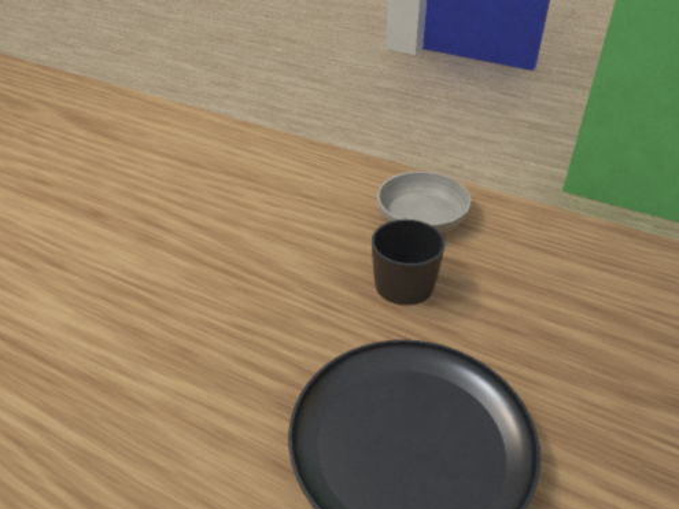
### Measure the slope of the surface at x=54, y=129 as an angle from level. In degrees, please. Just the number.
0

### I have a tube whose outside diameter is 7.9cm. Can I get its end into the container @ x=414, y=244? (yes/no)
no

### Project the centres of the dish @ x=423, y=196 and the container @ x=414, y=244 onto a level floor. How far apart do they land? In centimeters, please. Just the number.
9.2

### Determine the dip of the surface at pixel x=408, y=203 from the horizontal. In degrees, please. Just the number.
0

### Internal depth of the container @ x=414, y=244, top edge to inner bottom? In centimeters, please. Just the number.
4.1

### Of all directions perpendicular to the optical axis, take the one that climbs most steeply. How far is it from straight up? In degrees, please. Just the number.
40

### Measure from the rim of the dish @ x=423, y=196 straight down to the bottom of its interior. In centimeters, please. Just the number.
1.7

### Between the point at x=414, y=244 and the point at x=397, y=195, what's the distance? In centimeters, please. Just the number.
9.4

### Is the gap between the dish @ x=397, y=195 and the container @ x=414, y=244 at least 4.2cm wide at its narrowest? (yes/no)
no

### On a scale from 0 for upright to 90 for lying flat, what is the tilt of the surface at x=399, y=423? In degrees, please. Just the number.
90

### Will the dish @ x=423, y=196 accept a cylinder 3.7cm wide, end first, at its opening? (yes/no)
yes

